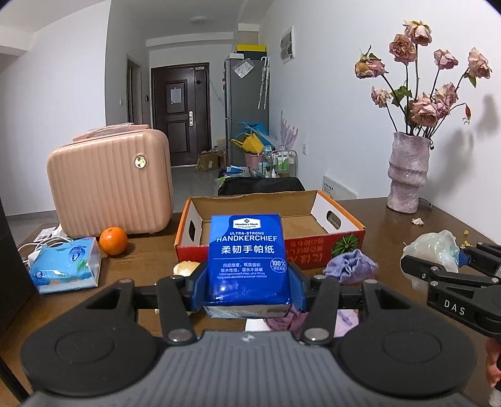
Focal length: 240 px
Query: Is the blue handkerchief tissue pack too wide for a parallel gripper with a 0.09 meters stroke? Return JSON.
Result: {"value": false}
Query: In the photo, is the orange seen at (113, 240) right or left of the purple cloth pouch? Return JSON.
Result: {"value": "left"}
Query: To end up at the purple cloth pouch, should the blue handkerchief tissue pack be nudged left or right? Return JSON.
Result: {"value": "right"}
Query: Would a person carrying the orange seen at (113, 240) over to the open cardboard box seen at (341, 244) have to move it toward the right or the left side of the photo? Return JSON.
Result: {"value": "right"}
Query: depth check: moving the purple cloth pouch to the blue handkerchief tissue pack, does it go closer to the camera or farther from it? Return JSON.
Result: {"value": "closer"}
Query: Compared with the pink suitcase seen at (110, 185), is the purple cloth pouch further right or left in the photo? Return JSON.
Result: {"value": "right"}
